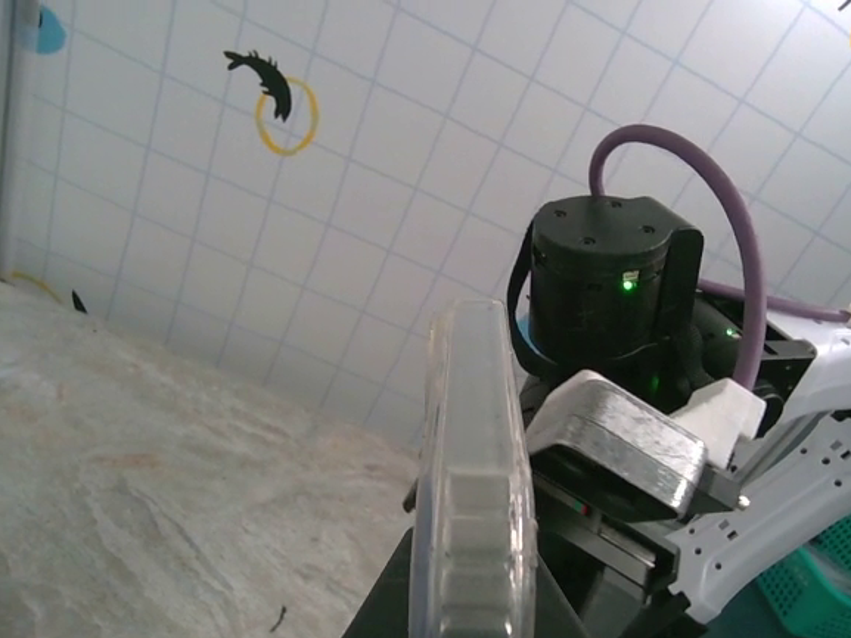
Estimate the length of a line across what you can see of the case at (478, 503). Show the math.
True size ≈ 1.3 cm
Opposite edges: (416, 502), (532, 504)
Size in pixels = √((532 - 416)² + (504 - 502)²) = 116 px
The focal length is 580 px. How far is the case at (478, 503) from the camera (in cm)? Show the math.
Depth = focal length · true size / size in pixels = 580 · 1.3 / 116 = 6.5 cm
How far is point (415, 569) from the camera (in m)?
0.063
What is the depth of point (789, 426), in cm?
45.8
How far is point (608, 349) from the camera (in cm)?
25.1
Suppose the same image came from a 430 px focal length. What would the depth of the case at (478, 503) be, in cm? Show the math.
Depth = focal length · true size / size in pixels = 430 · 1.3 / 116 = 4.8 cm
